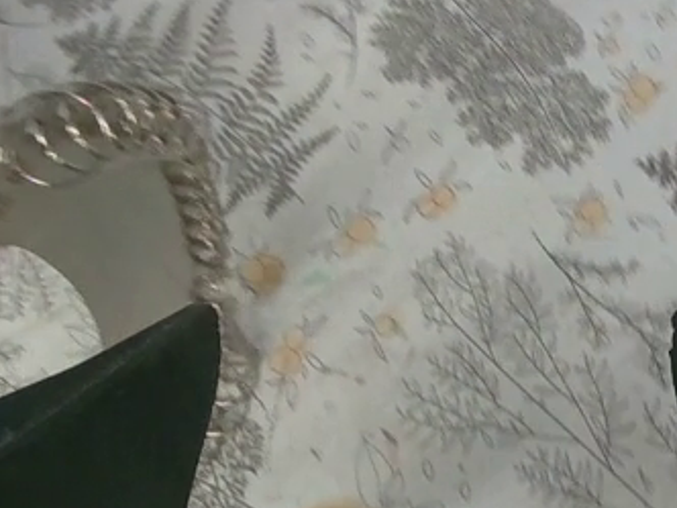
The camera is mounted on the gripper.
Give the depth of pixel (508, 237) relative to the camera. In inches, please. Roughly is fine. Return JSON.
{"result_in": 12}

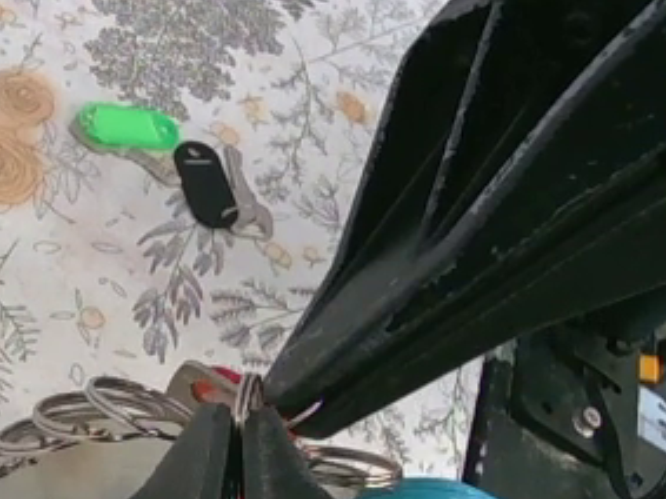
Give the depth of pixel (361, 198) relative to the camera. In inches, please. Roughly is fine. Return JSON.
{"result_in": 7}

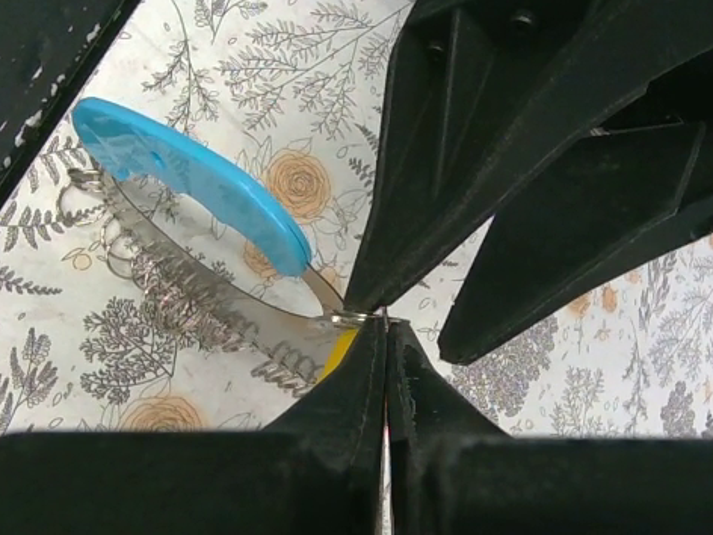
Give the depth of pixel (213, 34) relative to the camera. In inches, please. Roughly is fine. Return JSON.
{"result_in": 12}

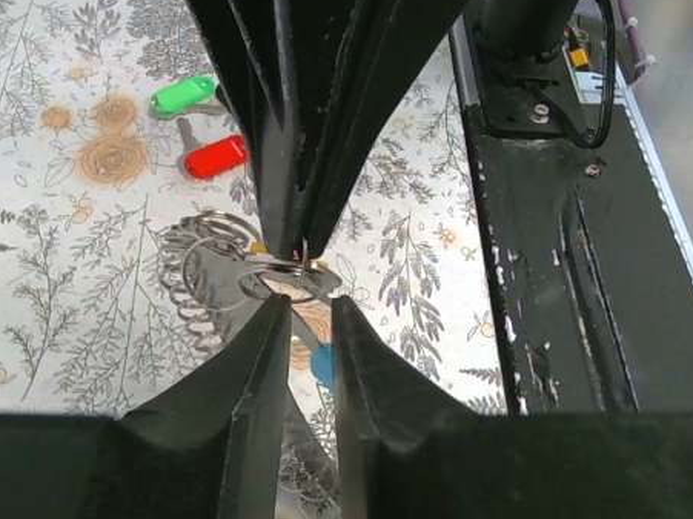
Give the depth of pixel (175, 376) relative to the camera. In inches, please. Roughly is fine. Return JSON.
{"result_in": 12}

